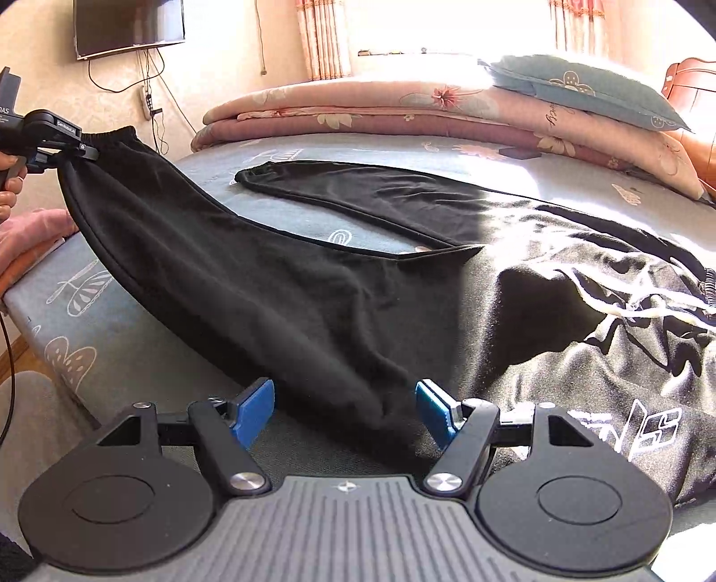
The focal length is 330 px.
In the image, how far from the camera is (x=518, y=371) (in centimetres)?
21.4

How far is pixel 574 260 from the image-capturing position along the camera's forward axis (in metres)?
0.322

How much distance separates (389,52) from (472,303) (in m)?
2.635

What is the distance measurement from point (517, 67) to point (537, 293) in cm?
82.1

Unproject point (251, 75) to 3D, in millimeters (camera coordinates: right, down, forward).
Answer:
(-719, -1728, 1981)

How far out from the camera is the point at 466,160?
650 mm

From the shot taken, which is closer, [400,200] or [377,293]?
[377,293]

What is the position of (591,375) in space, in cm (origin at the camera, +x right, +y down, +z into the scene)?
(17.9, 5.0, 19.3)

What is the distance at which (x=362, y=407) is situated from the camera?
20.3 centimetres

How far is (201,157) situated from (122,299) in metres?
0.857

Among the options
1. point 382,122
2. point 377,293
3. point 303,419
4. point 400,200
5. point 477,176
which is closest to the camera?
point 303,419

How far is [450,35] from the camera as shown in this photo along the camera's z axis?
180.0cm

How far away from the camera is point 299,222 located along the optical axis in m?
0.436

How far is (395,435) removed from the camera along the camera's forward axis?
19.1 centimetres

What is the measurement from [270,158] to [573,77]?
0.884m

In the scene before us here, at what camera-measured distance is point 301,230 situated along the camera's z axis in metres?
0.415

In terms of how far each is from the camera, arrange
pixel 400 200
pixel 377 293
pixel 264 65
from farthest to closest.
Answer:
1. pixel 264 65
2. pixel 400 200
3. pixel 377 293

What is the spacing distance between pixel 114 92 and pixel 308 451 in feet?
6.158

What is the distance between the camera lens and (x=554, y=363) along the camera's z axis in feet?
0.693

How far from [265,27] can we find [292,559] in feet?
9.690

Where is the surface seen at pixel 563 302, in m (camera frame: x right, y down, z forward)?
(0.192, -0.004, 0.252)

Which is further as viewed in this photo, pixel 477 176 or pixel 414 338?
pixel 477 176

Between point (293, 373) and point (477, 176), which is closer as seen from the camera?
point (293, 373)
